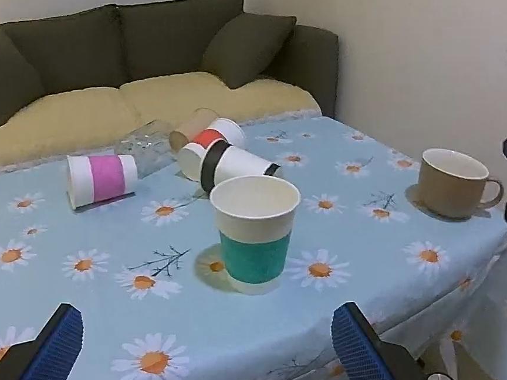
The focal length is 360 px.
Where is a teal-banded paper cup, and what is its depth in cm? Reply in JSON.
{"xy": [242, 202], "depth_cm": 31.6}
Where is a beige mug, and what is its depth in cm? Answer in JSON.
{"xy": [453, 181], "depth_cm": 37.1}
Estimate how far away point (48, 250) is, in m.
0.40
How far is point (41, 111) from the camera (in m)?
1.01
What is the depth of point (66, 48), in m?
1.20
